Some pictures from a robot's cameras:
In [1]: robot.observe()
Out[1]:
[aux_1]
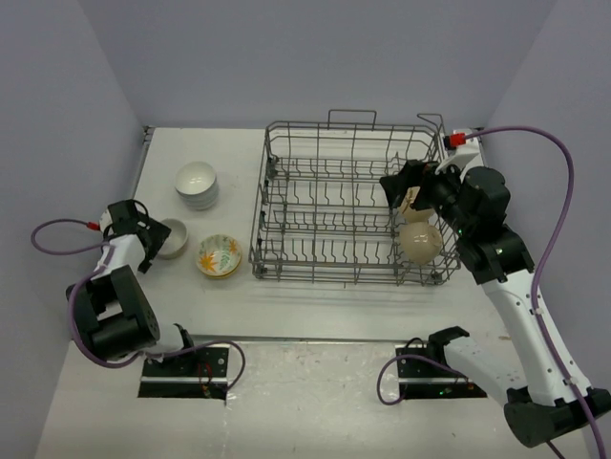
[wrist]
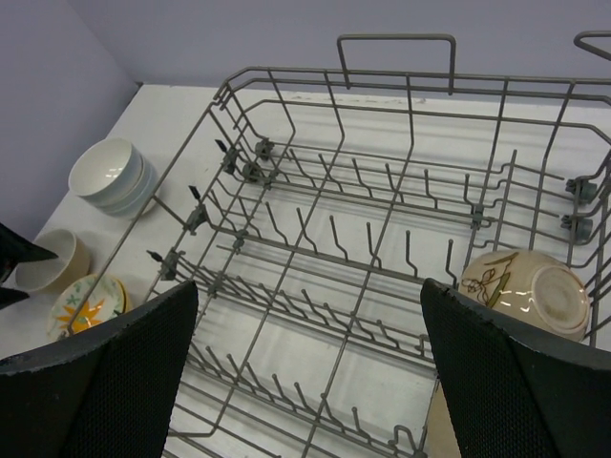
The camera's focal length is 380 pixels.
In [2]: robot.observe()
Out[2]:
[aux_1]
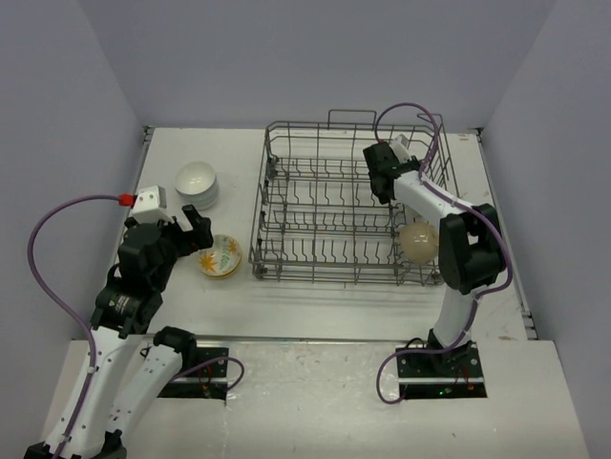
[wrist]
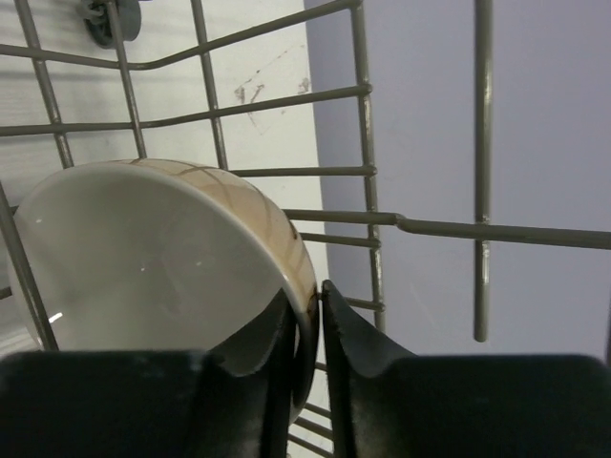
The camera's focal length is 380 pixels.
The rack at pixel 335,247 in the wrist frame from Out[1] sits 52 cm from the camera.
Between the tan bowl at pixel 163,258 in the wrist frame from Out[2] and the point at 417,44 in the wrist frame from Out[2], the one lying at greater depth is the point at 417,44 in the wrist frame from Out[2].
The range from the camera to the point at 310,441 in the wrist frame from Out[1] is 41 cm.
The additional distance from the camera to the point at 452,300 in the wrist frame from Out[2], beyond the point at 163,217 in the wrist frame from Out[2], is 26 cm.
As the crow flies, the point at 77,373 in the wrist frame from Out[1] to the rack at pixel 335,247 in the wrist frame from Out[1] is 46 cm.
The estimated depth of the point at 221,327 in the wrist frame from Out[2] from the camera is 17 cm.
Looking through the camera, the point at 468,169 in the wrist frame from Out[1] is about 52 cm away.
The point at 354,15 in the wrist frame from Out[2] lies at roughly 13 cm from the camera.
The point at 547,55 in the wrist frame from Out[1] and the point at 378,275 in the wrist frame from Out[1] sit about 39 cm from each other.
